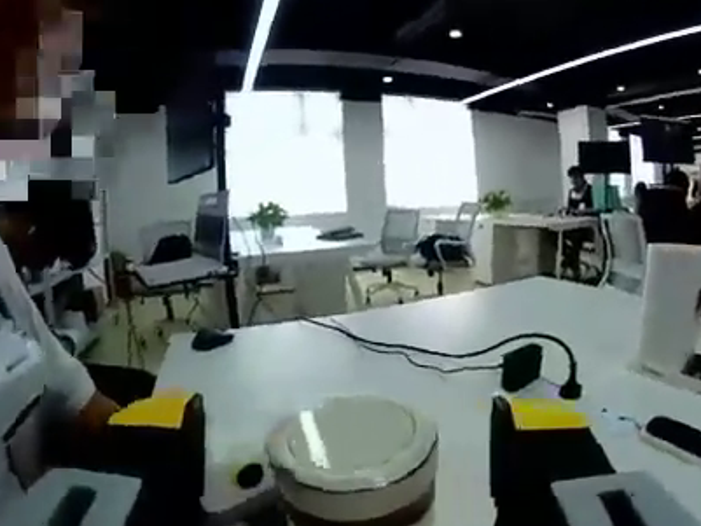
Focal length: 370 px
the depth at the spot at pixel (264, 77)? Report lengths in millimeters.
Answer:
4531 mm
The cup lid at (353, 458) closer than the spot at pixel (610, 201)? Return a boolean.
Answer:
true
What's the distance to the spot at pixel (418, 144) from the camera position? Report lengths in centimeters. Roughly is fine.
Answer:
543 cm
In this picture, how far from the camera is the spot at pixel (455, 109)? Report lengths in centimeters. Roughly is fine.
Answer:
553 cm
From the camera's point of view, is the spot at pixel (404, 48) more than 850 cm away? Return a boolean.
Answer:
false
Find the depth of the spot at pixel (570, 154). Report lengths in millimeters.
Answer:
5004 mm
